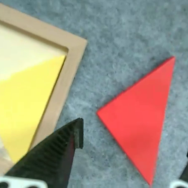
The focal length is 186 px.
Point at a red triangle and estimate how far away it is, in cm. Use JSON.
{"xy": [140, 109], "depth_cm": 13.5}
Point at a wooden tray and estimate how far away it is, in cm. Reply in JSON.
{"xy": [63, 82], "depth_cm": 13.4}
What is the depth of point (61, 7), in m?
0.132
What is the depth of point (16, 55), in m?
0.136
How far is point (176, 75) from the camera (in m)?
0.140
